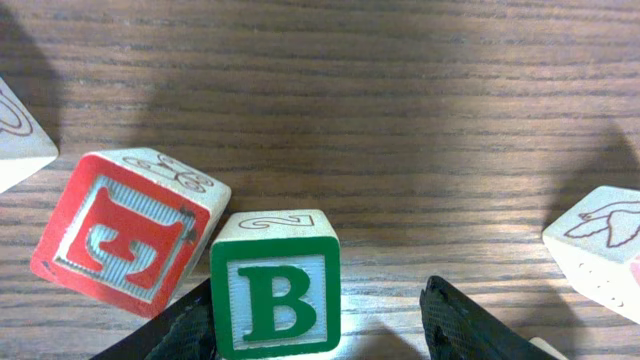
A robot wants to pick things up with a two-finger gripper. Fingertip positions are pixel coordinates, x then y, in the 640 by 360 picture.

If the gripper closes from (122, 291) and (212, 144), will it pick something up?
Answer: Yes

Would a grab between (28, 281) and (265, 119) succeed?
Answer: Yes

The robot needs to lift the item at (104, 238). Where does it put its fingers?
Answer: [[68, 172], [244, 254]]

